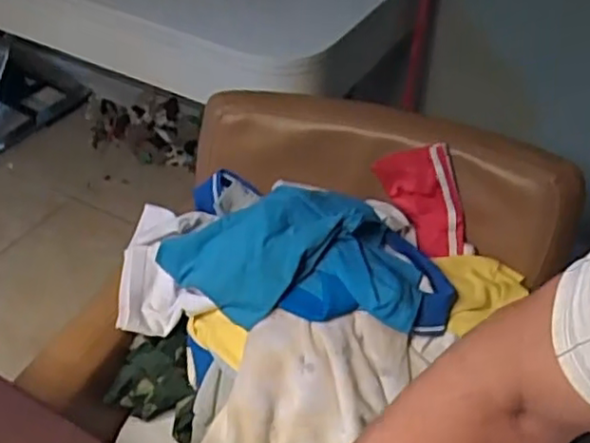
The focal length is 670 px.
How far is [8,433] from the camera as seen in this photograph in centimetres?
62.2

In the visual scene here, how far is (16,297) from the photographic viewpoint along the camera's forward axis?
5.720 feet

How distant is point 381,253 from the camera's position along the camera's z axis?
0.94 meters

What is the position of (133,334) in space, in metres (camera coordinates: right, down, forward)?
(-0.227, 0.159, 0.933)

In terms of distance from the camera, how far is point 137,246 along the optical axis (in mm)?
1005

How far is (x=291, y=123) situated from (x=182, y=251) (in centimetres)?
26.5

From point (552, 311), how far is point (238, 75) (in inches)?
41.13

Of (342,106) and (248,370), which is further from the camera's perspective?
(342,106)

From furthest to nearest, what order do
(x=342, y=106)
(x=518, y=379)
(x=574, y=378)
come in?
(x=342, y=106), (x=518, y=379), (x=574, y=378)

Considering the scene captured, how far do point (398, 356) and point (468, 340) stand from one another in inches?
17.38

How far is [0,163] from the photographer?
226.9cm

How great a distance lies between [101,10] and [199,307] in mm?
733

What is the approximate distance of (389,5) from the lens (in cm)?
139.7

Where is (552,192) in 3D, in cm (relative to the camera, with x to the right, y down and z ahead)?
(36.2, -4.0, 93.8)

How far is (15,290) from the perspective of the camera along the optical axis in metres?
1.75

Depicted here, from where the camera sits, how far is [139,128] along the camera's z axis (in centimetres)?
234.3

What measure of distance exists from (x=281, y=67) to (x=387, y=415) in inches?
38.63

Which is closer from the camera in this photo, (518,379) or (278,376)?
(518,379)

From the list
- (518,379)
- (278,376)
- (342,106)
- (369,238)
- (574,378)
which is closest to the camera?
(574,378)

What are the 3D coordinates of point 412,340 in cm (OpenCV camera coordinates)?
(15.2, 15.4, 85.3)

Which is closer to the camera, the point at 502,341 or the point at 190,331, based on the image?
the point at 502,341

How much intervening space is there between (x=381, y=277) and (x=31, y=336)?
1.17 metres

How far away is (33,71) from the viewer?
2.37 metres
